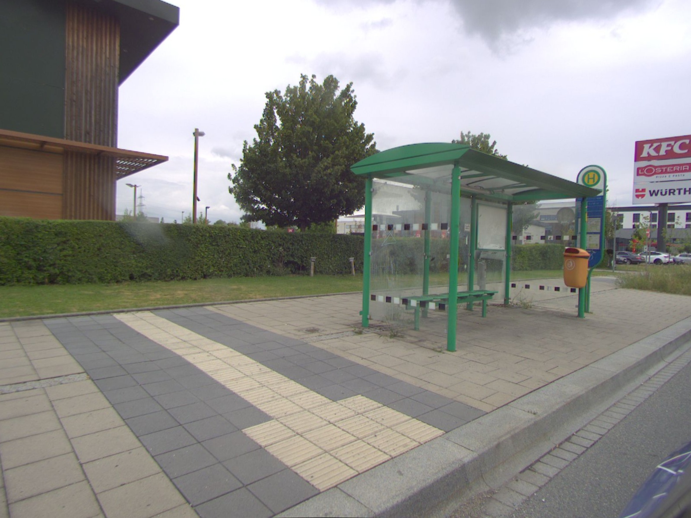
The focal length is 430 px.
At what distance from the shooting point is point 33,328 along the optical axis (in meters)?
5.31

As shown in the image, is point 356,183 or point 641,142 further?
point 641,142

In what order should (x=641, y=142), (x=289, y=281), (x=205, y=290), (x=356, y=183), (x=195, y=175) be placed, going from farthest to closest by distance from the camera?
1. (x=641, y=142)
2. (x=195, y=175)
3. (x=356, y=183)
4. (x=289, y=281)
5. (x=205, y=290)

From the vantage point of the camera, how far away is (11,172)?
13141mm

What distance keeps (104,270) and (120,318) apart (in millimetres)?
4293

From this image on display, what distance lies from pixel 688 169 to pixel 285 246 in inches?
3221

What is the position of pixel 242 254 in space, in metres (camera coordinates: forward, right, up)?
(12.21, -2.97, 0.11)

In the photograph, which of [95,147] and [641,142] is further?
[641,142]

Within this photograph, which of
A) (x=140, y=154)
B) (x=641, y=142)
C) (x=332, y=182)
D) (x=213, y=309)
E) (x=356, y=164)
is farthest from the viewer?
(x=641, y=142)

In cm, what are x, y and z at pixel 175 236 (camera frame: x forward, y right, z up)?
(1069, -432, 55)

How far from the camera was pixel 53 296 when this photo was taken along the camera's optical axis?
294 inches

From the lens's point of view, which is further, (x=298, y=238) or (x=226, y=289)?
(x=298, y=238)

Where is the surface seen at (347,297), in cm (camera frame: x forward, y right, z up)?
(916, 5, -80)

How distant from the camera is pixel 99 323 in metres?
5.76

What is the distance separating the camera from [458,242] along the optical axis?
5.37 m

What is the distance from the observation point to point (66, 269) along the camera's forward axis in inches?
361

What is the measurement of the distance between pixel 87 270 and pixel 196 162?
9794mm

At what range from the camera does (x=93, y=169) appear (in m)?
14.7

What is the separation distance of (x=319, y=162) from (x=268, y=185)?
8.40ft

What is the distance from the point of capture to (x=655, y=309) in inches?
385

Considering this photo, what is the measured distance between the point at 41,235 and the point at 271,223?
7.65 metres

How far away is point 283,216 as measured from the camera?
14.3 m

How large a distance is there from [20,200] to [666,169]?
87.4 meters
